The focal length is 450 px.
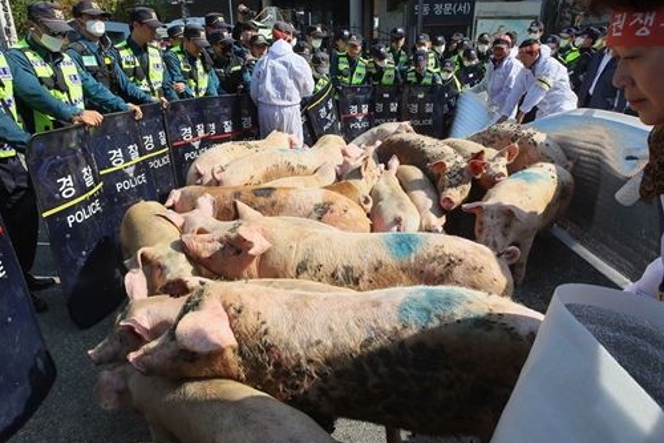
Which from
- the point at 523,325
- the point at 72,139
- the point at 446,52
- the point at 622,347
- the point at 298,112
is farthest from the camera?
the point at 446,52

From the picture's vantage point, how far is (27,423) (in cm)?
323

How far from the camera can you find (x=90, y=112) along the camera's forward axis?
467 cm

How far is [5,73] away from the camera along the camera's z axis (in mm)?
4321

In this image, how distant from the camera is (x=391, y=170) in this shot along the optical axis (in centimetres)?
597

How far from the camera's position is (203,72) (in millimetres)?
8793

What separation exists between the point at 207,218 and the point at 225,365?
1.98m

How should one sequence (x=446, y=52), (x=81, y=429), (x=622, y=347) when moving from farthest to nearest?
(x=446, y=52) → (x=81, y=429) → (x=622, y=347)

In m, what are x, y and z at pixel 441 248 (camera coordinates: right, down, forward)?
(0.80, 0.19, 3.34)

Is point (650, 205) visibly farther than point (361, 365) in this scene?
Yes

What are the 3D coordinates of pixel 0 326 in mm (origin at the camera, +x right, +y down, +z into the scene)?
(-2345, 741, 3100)

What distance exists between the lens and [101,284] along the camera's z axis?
4516mm

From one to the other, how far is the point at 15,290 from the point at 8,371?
58 centimetres

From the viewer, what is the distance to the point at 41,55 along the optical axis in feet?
17.3

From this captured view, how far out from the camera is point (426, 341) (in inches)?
90.0

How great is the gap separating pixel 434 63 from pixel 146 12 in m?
9.23

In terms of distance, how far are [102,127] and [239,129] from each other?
3323 millimetres

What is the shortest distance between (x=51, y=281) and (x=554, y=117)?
6.61m

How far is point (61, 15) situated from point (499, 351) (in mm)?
6092

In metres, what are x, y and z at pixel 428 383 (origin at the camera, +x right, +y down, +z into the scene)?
(0.48, 0.81, 2.32)

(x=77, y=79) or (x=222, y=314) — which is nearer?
(x=222, y=314)

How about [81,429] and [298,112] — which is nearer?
[81,429]

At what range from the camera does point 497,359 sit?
2183 mm
